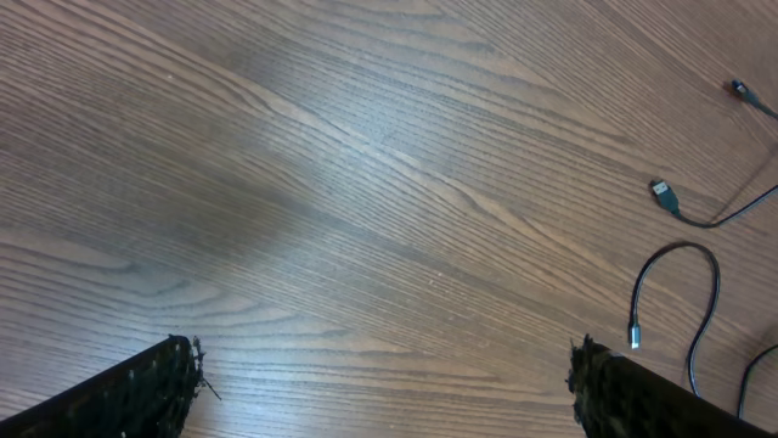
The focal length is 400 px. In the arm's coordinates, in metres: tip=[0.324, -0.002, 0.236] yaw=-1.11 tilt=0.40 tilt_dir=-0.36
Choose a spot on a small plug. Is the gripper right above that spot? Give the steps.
Small plug: at (665, 196)
Spot straight below the gripper: (300, 207)
Error right in the image: about 0.386 m
Error up in the image: about 0.000 m
Image right, in the arm's axes = (cos(yaw), sin(yaw)) = (cos(-1.11), sin(-1.11)) = (0.445, -0.896)
Image up, in the arm's axes = (-sin(yaw), cos(yaw)) = (0.896, 0.445)
Move = error right * image right + error up * image up = 0.386 * (0.445, -0.896) + 0.000 * (0.896, 0.445) = (0.172, -0.346) m
Target = tip + move = (0.324, -0.002) + (0.172, -0.346) = (0.496, -0.348) m
Distance to move = sqrt(0.172^2 + (-0.346)^2) = 0.386 m
Lined up (within 0.02 m)? 0.386 >= 0.02, so no
